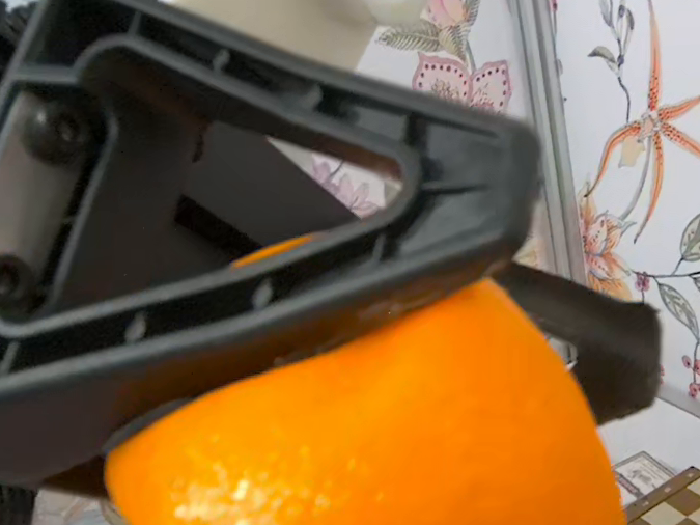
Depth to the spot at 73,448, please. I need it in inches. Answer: 3.7 inches
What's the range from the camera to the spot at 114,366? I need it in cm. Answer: 8.5 centimetres
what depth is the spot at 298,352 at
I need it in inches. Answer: 3.2 inches
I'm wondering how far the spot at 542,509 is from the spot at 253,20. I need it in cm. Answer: 12.4 centimetres
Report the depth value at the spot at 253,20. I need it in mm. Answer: 162 millimetres
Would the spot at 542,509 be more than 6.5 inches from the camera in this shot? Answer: no
